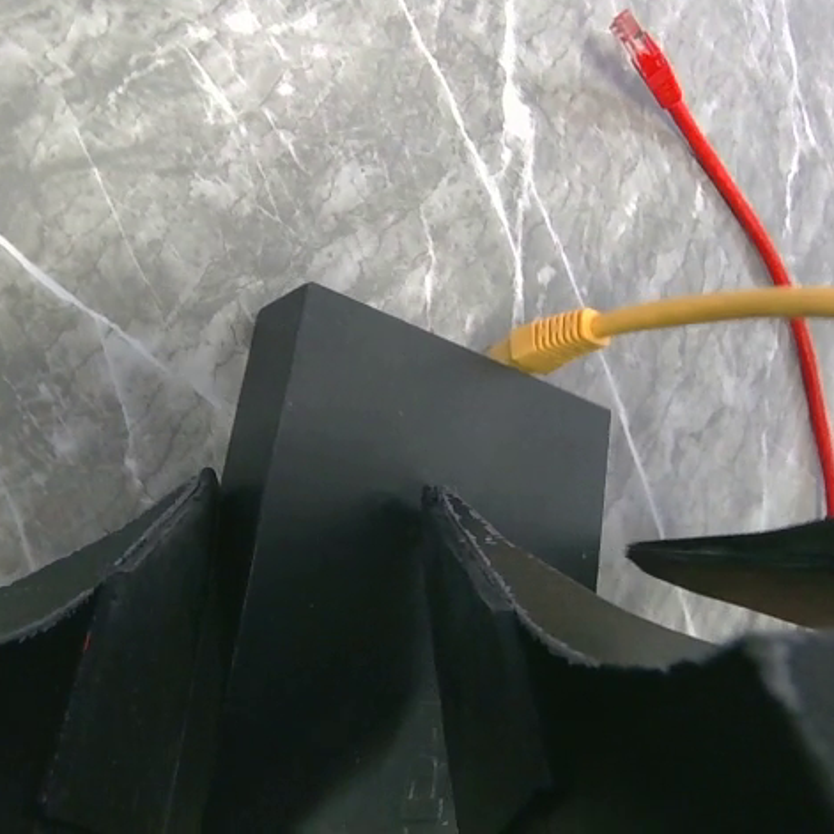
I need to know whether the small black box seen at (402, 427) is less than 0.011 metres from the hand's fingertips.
No

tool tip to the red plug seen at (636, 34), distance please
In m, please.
0.226 metres

